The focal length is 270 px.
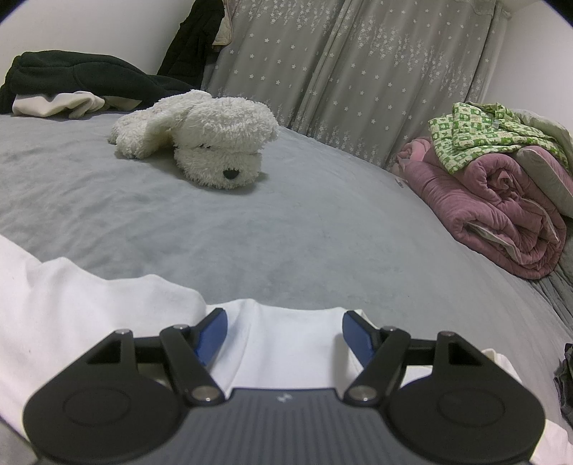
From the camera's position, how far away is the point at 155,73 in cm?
167.0

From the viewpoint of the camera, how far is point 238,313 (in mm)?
158

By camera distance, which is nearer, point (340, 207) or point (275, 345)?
point (275, 345)

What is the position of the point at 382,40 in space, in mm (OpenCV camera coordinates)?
(773, -1675, 1510)

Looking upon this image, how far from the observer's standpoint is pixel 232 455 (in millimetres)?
41

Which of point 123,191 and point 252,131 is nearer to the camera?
point 123,191

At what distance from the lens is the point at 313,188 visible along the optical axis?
45.7 centimetres

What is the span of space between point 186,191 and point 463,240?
0.66 meters

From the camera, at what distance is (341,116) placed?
1.91 m

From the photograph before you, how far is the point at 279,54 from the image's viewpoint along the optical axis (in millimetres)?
1731

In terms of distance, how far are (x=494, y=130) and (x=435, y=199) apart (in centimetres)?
33.8

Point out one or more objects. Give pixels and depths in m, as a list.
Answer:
- green-patterned cloth [476, 132]: 0.638 m
- grey flowered curtain [340, 68]: 1.700 m
- bed [251, 229]: 0.260 m
- folded mauve quilt [501, 200]: 0.565 m
- white plush dog [201, 140]: 0.286 m

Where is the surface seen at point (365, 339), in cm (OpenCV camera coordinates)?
(3.4, 3.7, 10.4)

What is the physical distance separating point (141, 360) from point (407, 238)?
0.43m

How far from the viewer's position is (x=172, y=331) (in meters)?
0.09

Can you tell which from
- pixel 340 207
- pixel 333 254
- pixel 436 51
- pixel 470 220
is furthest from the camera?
pixel 436 51

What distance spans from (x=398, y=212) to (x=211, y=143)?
433 millimetres

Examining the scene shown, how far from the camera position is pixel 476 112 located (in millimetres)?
704
